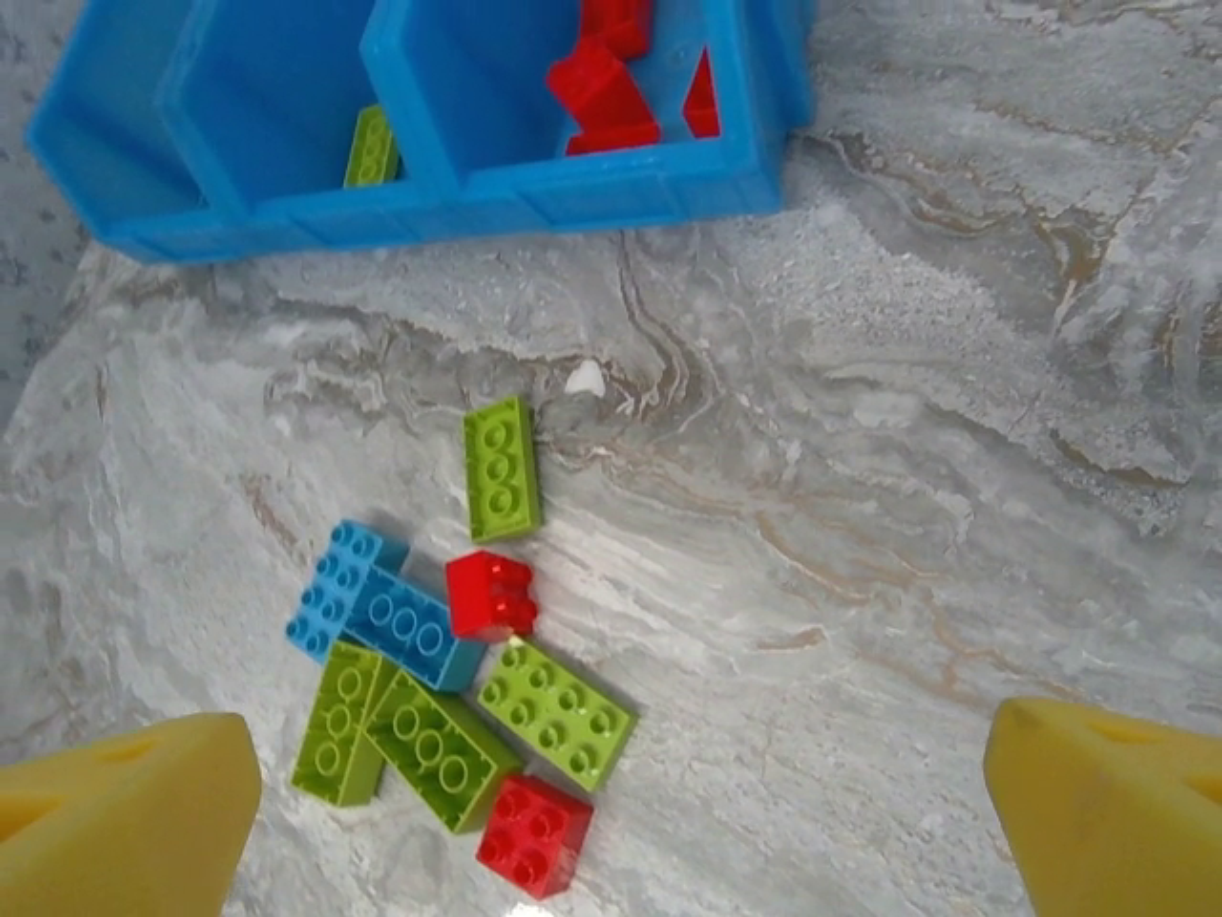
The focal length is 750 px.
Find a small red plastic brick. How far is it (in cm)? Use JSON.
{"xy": [537, 830], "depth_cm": 26.7}
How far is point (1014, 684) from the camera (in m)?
0.232
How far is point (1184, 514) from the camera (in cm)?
22.6
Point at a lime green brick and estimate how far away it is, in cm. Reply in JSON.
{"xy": [548, 707], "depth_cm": 29.2}
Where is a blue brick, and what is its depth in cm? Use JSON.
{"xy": [396, 619], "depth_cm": 32.4}
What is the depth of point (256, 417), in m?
0.447
